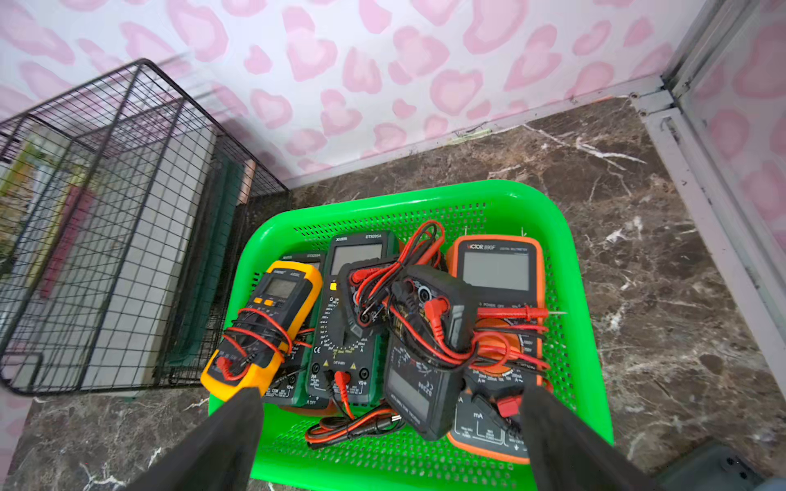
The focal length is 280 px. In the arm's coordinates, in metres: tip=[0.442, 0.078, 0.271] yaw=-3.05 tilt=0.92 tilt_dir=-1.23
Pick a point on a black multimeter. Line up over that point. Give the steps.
Black multimeter: at (408, 395)
Spot straight below the gripper: (441, 389)
Error right in the picture ≈ -0.030 m
Error up in the picture ≈ -0.005 m
Picture right, in the arm's axes = (cos(yaw), sin(yaw)) = (cos(-3.05), sin(-3.05)) = (-0.996, -0.091)
Picture up, in the arm's axes = (-sin(yaw), cos(yaw)) = (0.091, -0.996)
Move = error right * picture right + error up * picture up = -0.030 * (-0.996, -0.091) + (-0.005) * (0.091, -0.996) = (0.029, 0.008) m
Target = tip + move = (0.442, 0.078) + (0.029, 0.008) = (0.471, 0.086) m
Length of the move = sqrt(0.029^2 + 0.008^2) = 0.030 m
Lined up before moving (within 0.02 m)? 0.030 >= 0.02, so no
